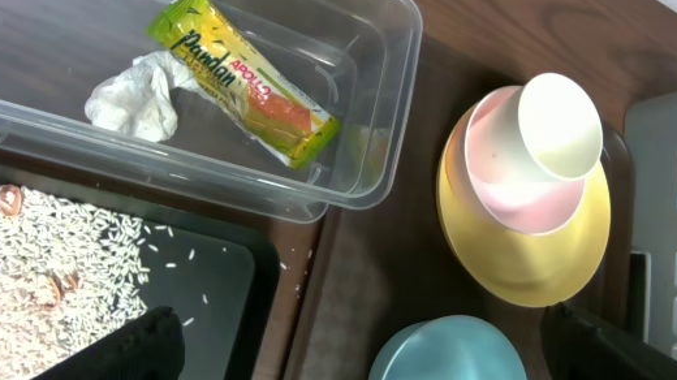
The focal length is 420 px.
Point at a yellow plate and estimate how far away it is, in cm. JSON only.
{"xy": [534, 270], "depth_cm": 37.2}
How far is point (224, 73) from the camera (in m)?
0.285
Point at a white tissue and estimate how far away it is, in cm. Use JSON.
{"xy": [129, 109], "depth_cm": 24.8}
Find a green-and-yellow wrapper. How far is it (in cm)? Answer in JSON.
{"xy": [271, 109], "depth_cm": 29.8}
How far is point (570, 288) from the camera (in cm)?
36.6
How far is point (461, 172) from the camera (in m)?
0.317
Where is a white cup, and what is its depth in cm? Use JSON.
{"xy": [537, 137], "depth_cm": 29.5}
